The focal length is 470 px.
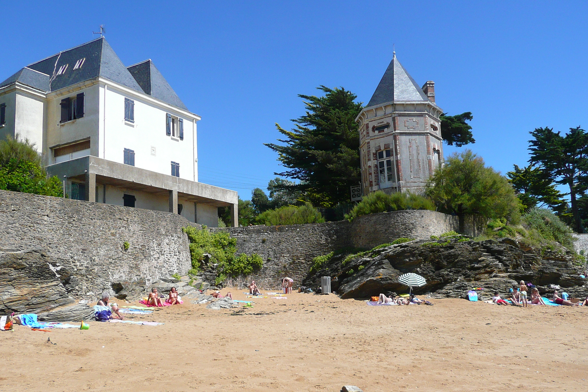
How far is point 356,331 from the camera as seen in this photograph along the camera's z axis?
11262mm

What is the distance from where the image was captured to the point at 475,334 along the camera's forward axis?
10956mm

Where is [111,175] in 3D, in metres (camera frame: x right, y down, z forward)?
(-7.56, -0.86, 19.53)

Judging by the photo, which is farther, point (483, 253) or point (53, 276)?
point (483, 253)

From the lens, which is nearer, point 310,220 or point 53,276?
point 53,276

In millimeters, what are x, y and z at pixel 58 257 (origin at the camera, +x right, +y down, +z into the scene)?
(-7423, 1949, 14858)

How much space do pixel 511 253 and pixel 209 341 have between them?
13.3 meters

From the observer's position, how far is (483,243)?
720 inches

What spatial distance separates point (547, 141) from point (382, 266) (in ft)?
83.9

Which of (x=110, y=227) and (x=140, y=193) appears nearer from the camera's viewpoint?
(x=110, y=227)

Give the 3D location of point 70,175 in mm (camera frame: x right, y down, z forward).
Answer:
(-9029, -812, 19139)

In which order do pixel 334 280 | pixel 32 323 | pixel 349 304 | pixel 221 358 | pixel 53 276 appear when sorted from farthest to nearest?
1. pixel 334 280
2. pixel 349 304
3. pixel 53 276
4. pixel 32 323
5. pixel 221 358

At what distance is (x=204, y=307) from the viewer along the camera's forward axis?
1505 cm

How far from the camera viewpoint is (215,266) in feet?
69.4

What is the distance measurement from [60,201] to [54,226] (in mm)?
907

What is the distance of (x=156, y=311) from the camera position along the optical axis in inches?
539

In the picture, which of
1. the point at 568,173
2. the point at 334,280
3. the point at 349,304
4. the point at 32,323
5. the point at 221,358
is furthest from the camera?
the point at 568,173

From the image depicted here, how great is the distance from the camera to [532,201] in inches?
1242

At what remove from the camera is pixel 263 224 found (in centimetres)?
2486

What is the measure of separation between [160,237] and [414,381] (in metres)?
13.9

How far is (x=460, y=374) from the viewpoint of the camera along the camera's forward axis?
24.8 ft

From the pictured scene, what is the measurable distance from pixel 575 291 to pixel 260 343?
45.9 ft

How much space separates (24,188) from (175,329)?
8797 mm
